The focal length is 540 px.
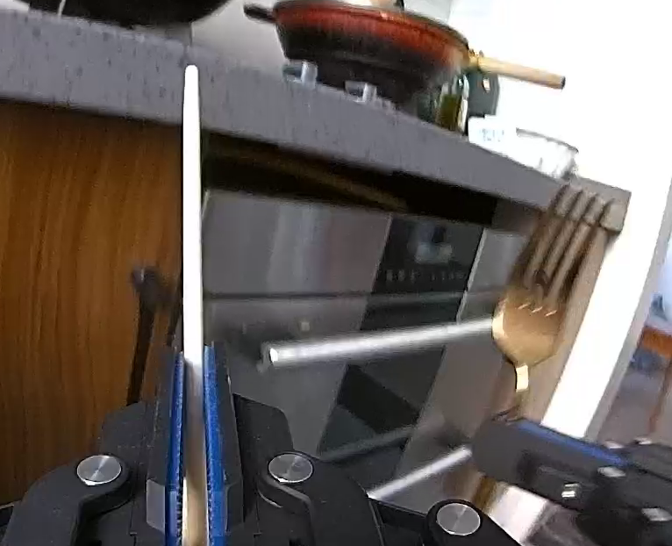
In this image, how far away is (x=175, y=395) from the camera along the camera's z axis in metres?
0.099

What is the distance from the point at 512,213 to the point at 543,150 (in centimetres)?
26.1

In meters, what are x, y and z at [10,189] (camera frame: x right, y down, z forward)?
(-0.172, -0.044, 0.248)

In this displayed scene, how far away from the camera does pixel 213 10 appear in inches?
22.60

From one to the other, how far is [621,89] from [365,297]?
0.928 metres

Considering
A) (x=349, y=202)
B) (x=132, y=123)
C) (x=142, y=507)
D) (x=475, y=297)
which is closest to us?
(x=142, y=507)

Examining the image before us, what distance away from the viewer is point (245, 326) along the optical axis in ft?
1.340

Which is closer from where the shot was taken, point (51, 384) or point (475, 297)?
point (51, 384)

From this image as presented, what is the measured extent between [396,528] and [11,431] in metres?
0.315

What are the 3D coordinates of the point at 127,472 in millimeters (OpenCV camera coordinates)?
(-31, 32, 75)

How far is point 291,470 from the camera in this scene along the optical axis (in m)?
0.082

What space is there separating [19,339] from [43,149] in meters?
0.117

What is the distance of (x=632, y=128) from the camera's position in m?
1.037

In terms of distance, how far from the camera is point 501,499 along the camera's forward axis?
1.245m

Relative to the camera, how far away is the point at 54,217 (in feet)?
0.894

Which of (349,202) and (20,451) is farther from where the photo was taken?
(349,202)

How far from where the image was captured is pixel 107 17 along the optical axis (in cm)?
47.7

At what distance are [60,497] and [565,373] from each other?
125.4 cm

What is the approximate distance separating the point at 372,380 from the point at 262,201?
26.8 cm

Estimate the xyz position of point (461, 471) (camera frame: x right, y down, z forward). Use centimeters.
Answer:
(23.3, 34.1, 88.3)

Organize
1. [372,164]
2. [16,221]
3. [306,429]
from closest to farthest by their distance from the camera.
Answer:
[16,221] → [372,164] → [306,429]

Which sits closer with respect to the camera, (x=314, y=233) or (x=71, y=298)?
(x=71, y=298)

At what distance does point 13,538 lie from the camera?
0.057 metres
